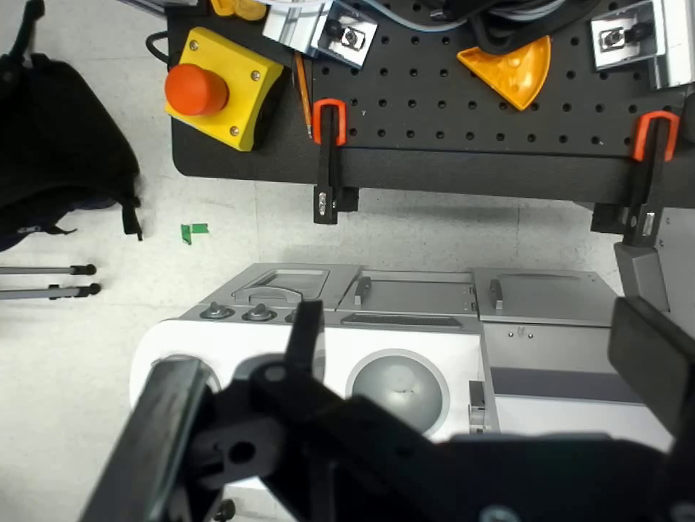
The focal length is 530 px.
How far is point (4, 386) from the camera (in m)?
1.632
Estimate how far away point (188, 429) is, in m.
0.097
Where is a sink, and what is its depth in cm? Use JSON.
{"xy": [397, 394], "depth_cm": 86.0}
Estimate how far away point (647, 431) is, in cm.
62.4
